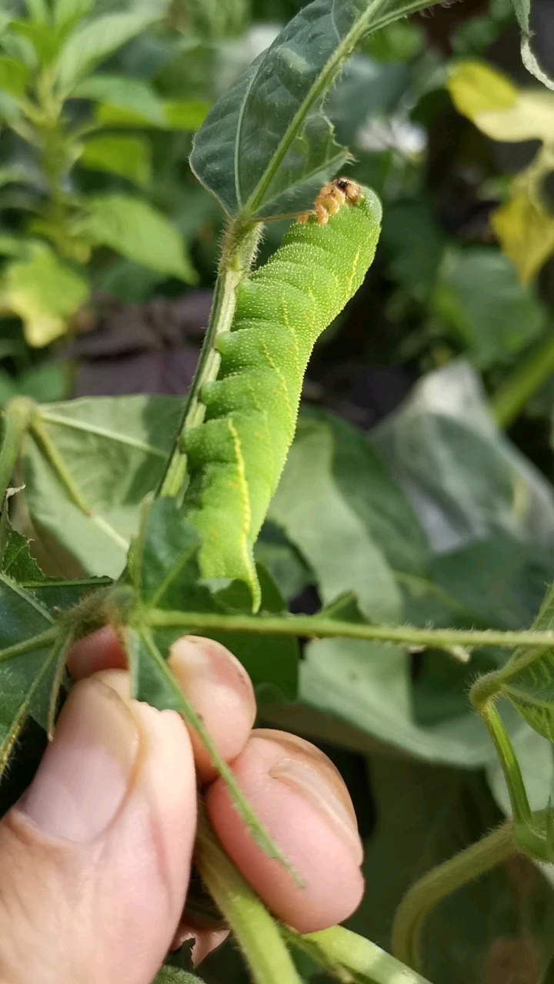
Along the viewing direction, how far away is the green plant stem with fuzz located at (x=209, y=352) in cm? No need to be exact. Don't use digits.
Twelve centimetres

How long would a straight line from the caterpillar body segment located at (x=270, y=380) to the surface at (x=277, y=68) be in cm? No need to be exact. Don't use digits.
Three centimetres

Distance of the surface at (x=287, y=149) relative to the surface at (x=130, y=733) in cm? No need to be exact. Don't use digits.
Six centimetres

